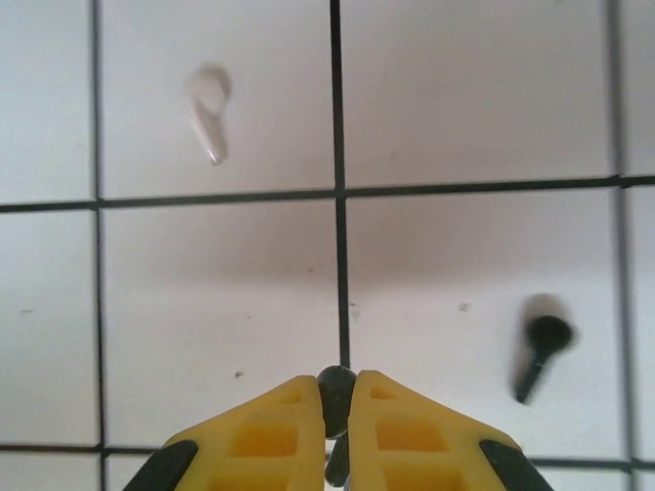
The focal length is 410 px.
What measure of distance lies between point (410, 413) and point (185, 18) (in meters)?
0.168

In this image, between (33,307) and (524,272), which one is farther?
(33,307)

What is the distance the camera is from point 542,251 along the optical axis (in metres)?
0.145

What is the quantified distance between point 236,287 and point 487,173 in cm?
10.4

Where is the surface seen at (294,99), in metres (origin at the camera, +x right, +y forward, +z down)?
(-0.013, 0.156, -0.058)

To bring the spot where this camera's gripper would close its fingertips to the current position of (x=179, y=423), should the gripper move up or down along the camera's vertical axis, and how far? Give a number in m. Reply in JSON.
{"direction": "down", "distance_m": 0.035}

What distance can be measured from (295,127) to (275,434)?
0.117 meters

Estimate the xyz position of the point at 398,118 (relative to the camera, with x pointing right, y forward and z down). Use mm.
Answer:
(27, 152, -49)

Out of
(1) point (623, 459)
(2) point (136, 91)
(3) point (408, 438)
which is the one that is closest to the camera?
(3) point (408, 438)

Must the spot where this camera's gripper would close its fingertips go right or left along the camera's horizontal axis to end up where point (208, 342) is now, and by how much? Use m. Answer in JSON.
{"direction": "left", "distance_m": 0.049}

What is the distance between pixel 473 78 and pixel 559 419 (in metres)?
0.128

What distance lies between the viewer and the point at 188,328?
0.159 meters

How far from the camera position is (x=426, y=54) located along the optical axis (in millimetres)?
151

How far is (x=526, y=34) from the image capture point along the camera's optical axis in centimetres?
14.7

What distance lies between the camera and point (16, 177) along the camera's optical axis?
0.169 m

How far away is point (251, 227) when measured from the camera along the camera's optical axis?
0.157 m

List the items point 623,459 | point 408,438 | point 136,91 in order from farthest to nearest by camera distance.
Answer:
point 136,91, point 623,459, point 408,438

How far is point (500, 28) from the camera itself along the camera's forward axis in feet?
0.485

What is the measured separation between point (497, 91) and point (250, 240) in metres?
0.108

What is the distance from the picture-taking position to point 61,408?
16.5cm

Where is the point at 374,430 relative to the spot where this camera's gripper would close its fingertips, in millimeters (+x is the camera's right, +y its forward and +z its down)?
(6, -27, -5)

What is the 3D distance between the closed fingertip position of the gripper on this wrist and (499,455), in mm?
42

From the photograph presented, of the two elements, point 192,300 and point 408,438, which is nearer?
point 408,438

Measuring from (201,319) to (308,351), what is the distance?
4.4 cm

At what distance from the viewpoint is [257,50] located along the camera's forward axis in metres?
0.158

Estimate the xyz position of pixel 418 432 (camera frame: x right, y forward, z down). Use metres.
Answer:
(0.016, 0.070, 0.032)
